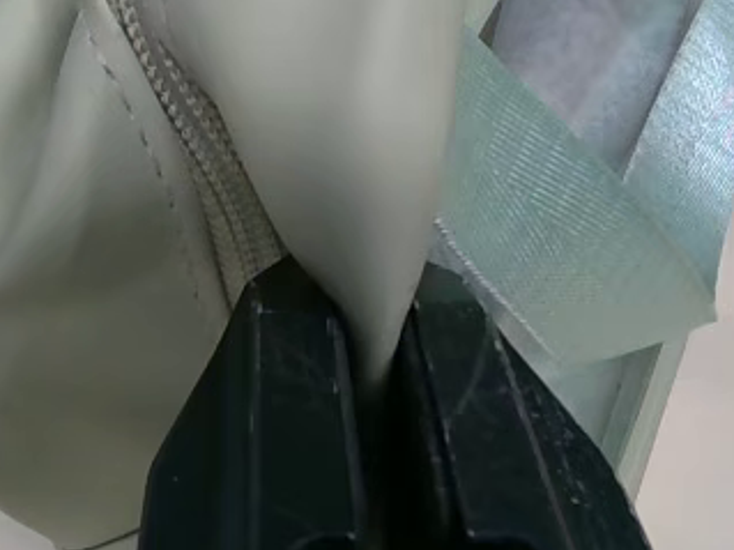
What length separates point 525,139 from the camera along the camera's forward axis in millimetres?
108

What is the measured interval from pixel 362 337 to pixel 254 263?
0.88 inches

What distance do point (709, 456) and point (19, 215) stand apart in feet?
0.56

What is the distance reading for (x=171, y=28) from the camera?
0.09 metres

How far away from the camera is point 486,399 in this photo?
69mm

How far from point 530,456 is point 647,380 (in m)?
0.16

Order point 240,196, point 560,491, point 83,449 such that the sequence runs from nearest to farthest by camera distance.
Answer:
point 560,491
point 240,196
point 83,449

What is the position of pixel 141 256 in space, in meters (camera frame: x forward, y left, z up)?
(0.099, 0.025, 0.002)

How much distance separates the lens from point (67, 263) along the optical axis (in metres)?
0.10

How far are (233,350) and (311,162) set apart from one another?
0.02 meters

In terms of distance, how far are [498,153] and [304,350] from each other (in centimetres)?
4.5

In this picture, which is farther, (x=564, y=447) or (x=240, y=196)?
(x=240, y=196)

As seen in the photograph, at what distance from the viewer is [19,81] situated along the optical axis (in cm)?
9.7

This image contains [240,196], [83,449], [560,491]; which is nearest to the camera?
[560,491]

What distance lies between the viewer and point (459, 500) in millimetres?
63

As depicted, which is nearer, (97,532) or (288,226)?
(288,226)

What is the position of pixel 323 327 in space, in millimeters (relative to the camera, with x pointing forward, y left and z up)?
(75, 4, -4)

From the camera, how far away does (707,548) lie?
0.20 m

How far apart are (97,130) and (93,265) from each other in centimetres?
1.6

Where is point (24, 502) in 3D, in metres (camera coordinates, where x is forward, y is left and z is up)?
(0.121, 0.047, -0.031)

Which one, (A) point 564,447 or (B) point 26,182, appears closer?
(A) point 564,447

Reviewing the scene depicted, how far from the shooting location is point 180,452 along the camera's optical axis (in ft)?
0.21

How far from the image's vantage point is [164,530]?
6.2cm
